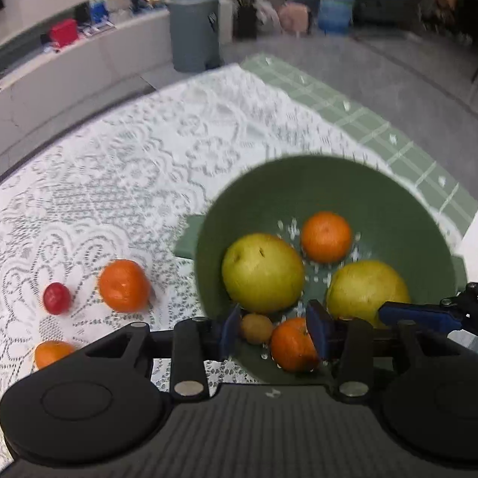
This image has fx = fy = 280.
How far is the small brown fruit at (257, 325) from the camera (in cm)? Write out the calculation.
Real size ≈ 2.4 cm
Edge pixels: (249, 343), (262, 315)
Size in pixels = √((262 − 249)² + (343 − 315)²) = 31 px
Depth = focal length × real size ÷ size in pixels = 280 × 2.4 ÷ 31 = 21.7 cm
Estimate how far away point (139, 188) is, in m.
0.30
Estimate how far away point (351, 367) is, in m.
0.07
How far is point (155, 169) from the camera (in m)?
0.32
